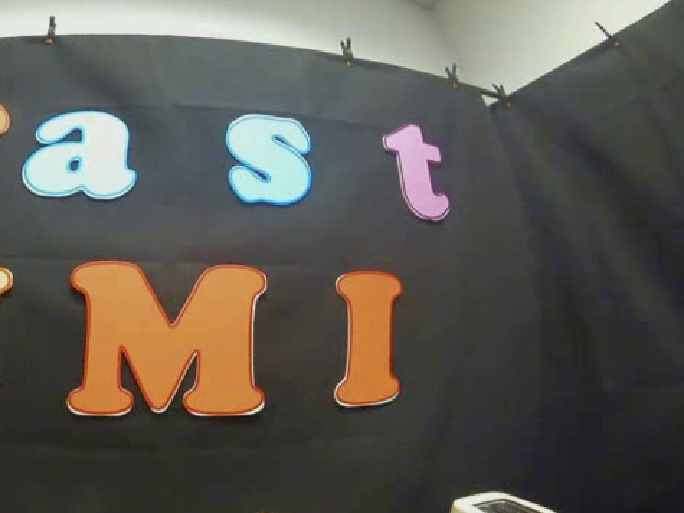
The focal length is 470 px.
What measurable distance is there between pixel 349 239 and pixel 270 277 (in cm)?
21.1

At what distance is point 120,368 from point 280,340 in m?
0.315

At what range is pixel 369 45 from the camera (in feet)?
5.508

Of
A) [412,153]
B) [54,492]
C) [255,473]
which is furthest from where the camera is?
[412,153]

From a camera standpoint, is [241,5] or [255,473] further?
[241,5]

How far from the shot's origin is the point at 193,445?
76.4cm

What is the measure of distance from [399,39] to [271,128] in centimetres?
114.2

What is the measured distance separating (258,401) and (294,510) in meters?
0.286

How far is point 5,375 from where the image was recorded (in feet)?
2.079

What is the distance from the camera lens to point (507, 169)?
128.1 centimetres

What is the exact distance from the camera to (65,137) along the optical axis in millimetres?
793

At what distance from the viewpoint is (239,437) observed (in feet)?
2.649

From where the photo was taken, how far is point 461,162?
1235 millimetres

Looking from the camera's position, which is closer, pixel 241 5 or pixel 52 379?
pixel 52 379

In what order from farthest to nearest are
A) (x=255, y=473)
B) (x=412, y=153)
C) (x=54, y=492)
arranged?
(x=412, y=153), (x=255, y=473), (x=54, y=492)

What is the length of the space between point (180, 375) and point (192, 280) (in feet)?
0.679

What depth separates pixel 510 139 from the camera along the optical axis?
1.300 meters

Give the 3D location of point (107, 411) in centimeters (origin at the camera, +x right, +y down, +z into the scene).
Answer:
(-40.5, 32.2, 70.5)

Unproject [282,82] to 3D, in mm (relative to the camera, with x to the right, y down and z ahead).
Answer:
(-109, -482, 1070)

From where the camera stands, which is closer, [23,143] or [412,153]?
[23,143]

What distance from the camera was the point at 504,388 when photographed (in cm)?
111.4

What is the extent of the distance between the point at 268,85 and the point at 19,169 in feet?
2.030

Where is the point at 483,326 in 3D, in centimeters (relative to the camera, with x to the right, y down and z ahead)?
(37.0, 18.1, 112.5)
